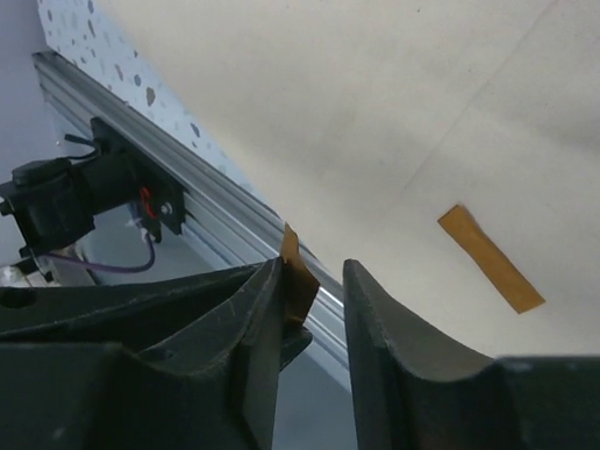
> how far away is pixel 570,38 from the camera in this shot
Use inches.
6.7
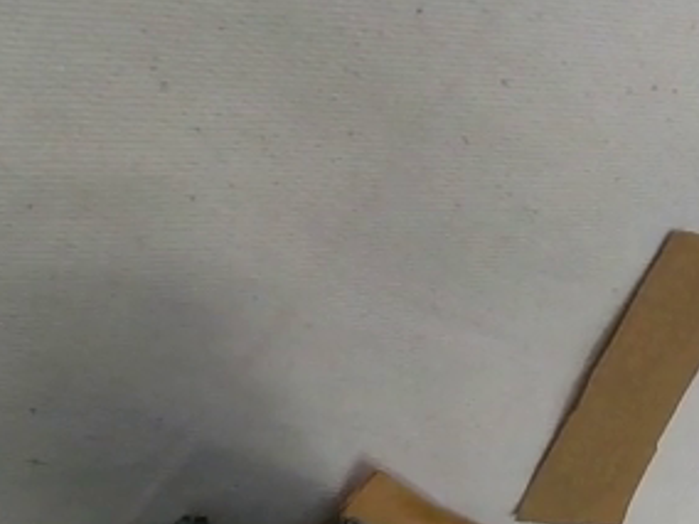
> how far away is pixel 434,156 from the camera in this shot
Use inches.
5.1
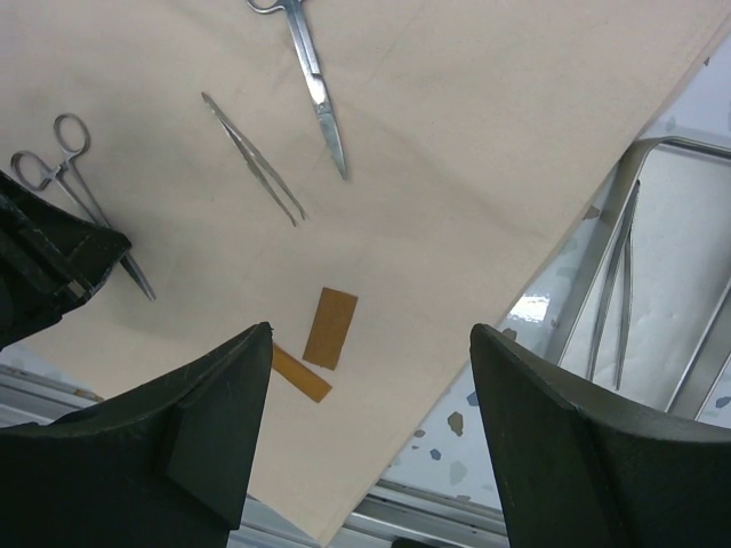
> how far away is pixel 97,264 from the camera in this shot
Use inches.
11.3
